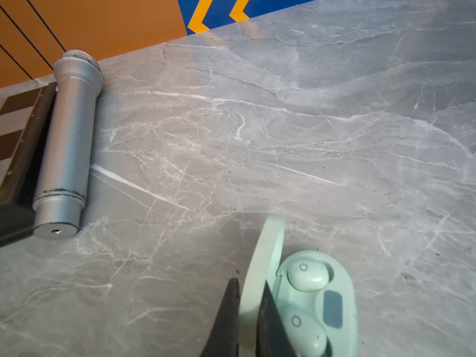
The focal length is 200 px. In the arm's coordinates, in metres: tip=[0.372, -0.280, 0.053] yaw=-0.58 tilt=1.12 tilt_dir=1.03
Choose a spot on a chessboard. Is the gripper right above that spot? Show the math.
Chessboard: at (15, 122)
Going straight down, the gripper lands at: (246, 290)
Gap right in the picture ≈ -0.222 m
Gap up in the picture ≈ 0.139 m
Picture right, in the arm's axes = (cos(yaw), sin(yaw)) = (cos(-0.58), sin(-0.58)) = (0.836, -0.548)
Picture up, in the arm's axes = (-sin(yaw), cos(yaw)) = (0.548, 0.836)
Move = gap right × picture right + gap up × picture up = -0.222 × (0.836, -0.548) + 0.139 × (0.548, 0.836) = (-0.109, 0.238) m
Target = tip + move = (0.372, -0.280) + (-0.109, 0.238) = (0.263, -0.042) m
Distance to move = √((-0.109)² + 0.238²) = 0.262 m
Lined up (within 0.02 m)? 0.262 ≥ 0.02, so no
